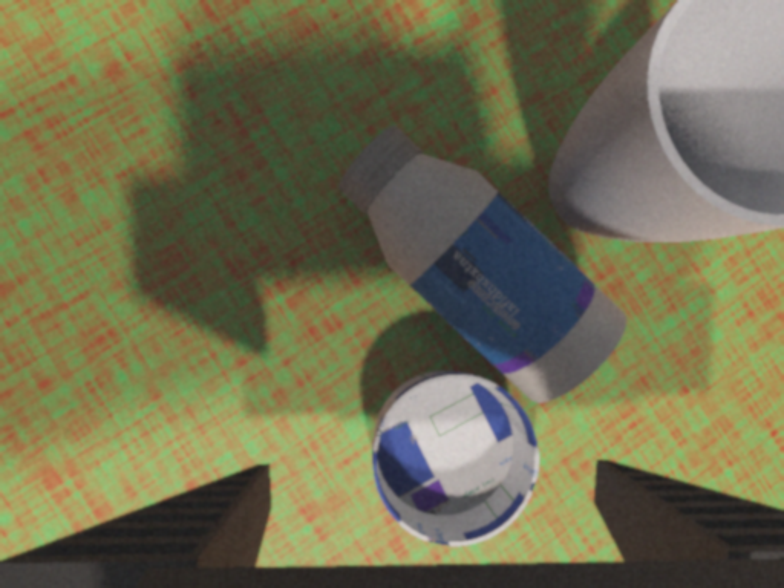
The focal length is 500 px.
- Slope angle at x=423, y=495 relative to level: 0 degrees
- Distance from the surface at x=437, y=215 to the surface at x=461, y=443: 3.6 inches
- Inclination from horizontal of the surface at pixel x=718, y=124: 82 degrees
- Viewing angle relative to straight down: 6 degrees
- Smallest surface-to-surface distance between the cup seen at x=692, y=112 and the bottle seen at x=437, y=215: 0.6 inches
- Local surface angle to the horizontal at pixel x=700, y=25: 88 degrees
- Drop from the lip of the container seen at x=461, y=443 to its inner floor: 0.8 inches
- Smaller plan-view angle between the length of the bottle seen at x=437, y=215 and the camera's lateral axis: 43 degrees
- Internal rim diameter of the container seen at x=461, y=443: 2.2 inches
